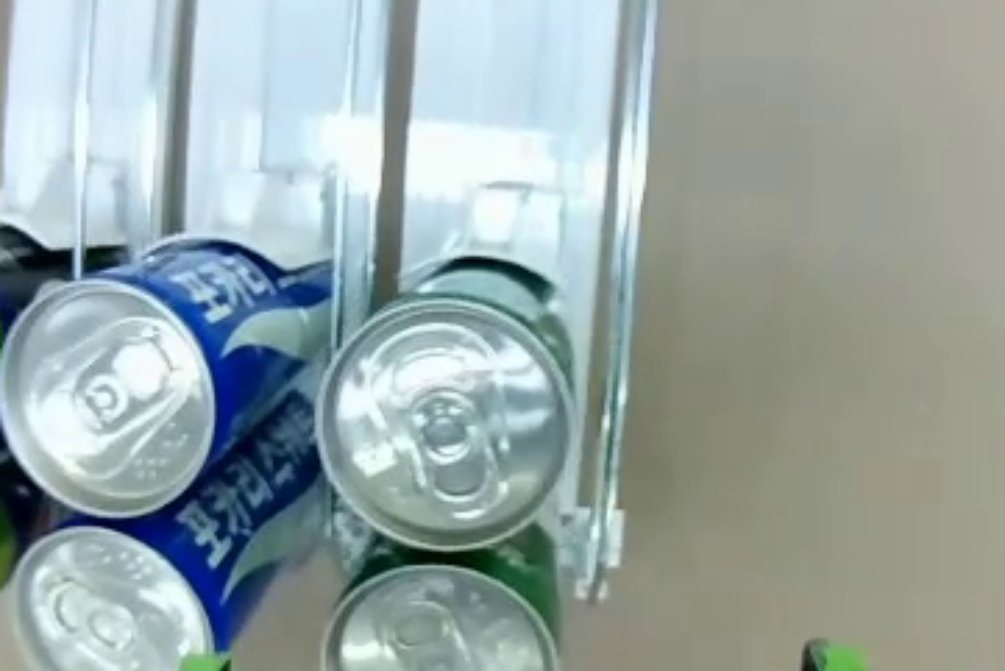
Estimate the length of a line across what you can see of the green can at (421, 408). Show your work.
Physical size ≈ 5.0 cm
Edges: (319, 418), (572, 394)
Apparent size = √((572 - 319)² + (418 - 394)²) = 254 px
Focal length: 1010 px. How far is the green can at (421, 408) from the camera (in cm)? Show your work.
Distance = focal length · physical size / apparent size = 1010 · 5.0 / 254 = 19.9 cm
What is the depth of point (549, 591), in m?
0.228
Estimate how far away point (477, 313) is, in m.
0.196
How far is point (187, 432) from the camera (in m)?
0.200
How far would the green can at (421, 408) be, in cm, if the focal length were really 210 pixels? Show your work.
Distance = focal length · physical size / apparent size = 210 · 5.0 / 254 = 4.1 cm
